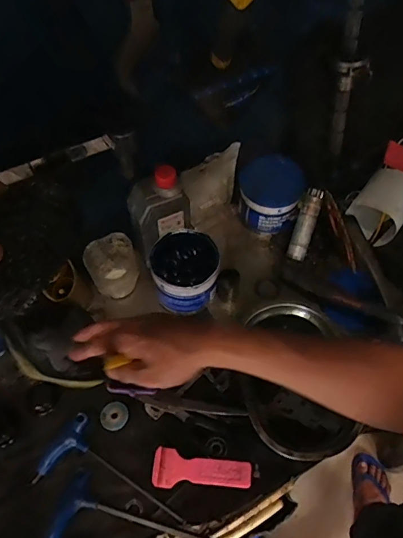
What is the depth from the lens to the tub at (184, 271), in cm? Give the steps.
Edges: (184, 229), (184, 314)
Physical span across the line of sight ≈ 12.9 cm
Span in pixels = 314 − 229 = 85 px
Focal length ≈ 430 px
Distance = focal length × physical span ÷ span in pixels = 430 × 12.9 ÷ 85 = 65.3 cm
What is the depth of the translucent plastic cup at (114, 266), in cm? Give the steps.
Edges: (101, 237), (126, 297)
Physical span across the line of sight ≈ 9.8 cm
Span in pixels = √((126 − 101)² + (297 − 237)²) = 65 px
Distance = focal length × physical span ÷ span in pixels = 430 × 9.8 ÷ 65 = 64.8 cm
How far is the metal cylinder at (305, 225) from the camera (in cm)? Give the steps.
Edges: (316, 188), (294, 260)
Physical span across the line of sight ≈ 11.8 cm
Span in pixels = √((316 − 294)² + (260 − 188)²) = 75 px
Distance = focal length × physical span ÷ span in pixels = 430 × 11.8 ÷ 75 = 67.7 cm
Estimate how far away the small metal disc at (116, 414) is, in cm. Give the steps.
Edges: (114, 401), (114, 431)
Physical span across the line of sight ≈ 4.1 cm
Span in pixels = 431 − 401 = 30 px
Distance = focal length × physical span ÷ span in pixels = 430 × 4.1 ÷ 30 = 58.8 cm
